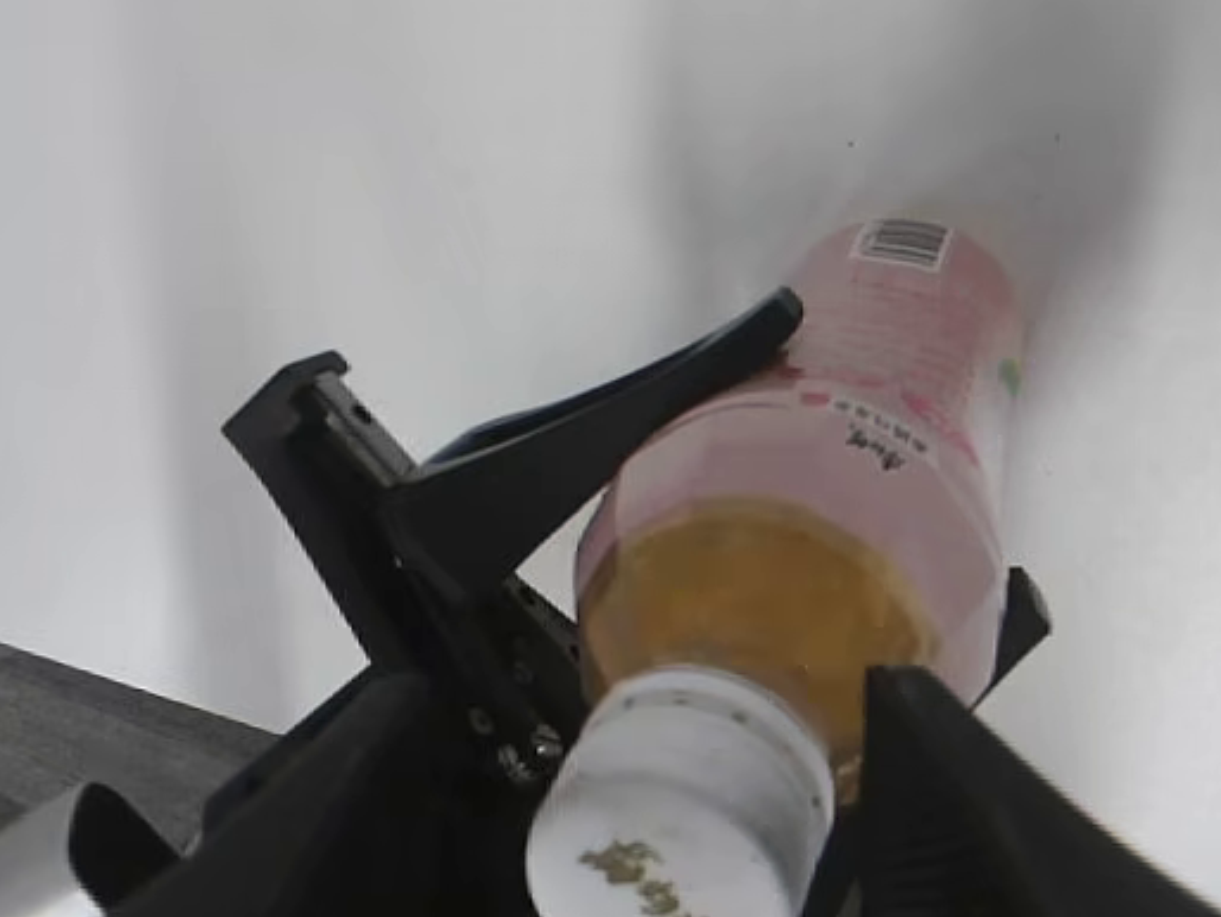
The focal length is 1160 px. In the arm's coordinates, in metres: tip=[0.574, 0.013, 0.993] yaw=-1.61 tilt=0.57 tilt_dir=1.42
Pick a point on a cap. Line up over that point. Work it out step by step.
Cap: at (685, 818)
Where the gripper would land: (650, 753)
Offset right in the picture ≈ 0.007 m
Offset up in the picture ≈ -0.003 m
Picture right, in the arm's axes = (cos(yaw), sin(yaw)) = (cos(-1.61), sin(-1.61)) = (-0.039, -0.999)
Picture up, in the arm's axes = (-sin(yaw), cos(yaw)) = (0.999, -0.039)
Move = offset right × picture right + offset up × picture up = 0.007 × (-0.039, -0.999) + (-0.003) × (0.999, -0.039) = (-0.003, -0.007) m
New position = tip + move = (0.574, 0.013) + (-0.003, -0.007) = (0.571, 0.006) m
Distance to move = √((-0.003)² + (-0.007)²) = 0.008 m
Lined up already (within 0.02 m)? 0.008 < 0.02, so yes
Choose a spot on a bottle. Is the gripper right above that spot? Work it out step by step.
Bottle: at (794, 540)
Where the gripper would land: (650, 753)
Offset right in the picture ≈ -0.002 m
Offset up in the picture ≈ 0.009 m
Picture right, in the arm's axes = (cos(yaw), sin(yaw)) = (cos(-1.61), sin(-1.61)) = (-0.039, -0.999)
Picture up, in the arm's axes = (-sin(yaw), cos(yaw)) = (0.999, -0.039)
Move = offset right × picture right + offset up × picture up = -0.002 × (-0.039, -0.999) + 0.009 × (0.999, -0.039) = (0.009, 0.002) m
New position = tip + move = (0.574, 0.013) + (0.009, 0.002) = (0.583, 0.015) m
Distance to move = √(0.009² + 0.002²) = 0.009 m
Lined up (within 0.02 m)? 0.009 < 0.02, so yes
